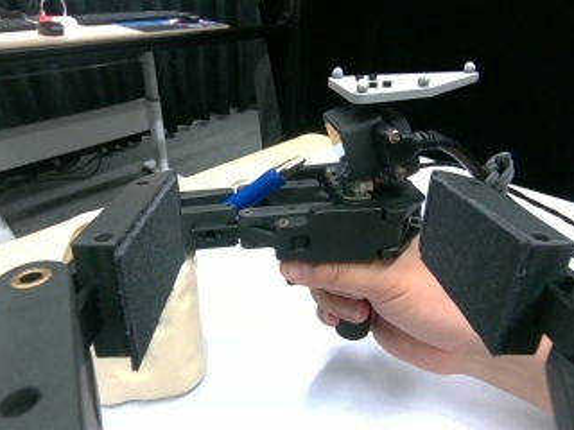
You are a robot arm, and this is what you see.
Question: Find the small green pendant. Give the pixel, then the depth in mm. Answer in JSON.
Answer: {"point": null, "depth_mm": null}

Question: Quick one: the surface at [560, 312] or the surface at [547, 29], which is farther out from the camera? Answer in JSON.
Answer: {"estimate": "surface at [547, 29]"}

